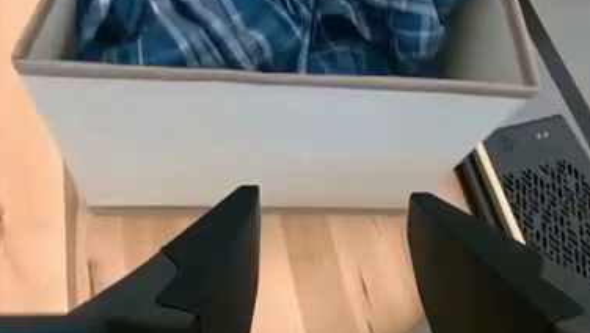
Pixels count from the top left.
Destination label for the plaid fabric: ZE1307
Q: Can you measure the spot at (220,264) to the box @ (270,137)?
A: 265 mm
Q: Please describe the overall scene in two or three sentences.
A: A white box with a beige rim stands on a light wooden surface and holds blue plaid fabric. A black item with a perforated surface is visible at the right. Two dark gripper fingers extend into view from the bottom of the picture.
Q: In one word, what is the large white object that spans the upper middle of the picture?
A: Box
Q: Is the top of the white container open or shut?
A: It is open.
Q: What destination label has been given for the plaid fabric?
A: ZE1307
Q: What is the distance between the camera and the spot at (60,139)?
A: 320 mm
